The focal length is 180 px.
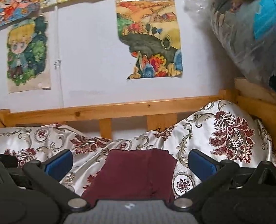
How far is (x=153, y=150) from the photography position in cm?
49.4

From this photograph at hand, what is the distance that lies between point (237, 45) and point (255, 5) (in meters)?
0.145

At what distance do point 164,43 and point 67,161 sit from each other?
69.7cm

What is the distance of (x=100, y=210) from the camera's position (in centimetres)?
5.4

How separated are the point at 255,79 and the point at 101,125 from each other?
0.578 m

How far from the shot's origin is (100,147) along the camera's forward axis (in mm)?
646

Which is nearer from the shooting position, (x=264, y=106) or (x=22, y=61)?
(x=264, y=106)

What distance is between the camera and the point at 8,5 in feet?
2.124

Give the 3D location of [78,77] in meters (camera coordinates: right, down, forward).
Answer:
(-0.253, -0.149, 0.737)

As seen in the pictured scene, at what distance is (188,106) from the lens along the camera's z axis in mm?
690

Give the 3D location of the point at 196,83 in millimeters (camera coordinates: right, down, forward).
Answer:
(252, -121, 746)

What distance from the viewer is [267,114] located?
0.458 m

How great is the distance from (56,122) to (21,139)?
174mm

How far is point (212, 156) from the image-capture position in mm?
450

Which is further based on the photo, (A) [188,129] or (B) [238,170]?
(A) [188,129]

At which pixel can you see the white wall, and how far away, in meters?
(85,55), 0.721 meters

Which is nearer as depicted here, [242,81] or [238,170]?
[238,170]

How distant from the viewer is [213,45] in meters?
0.713
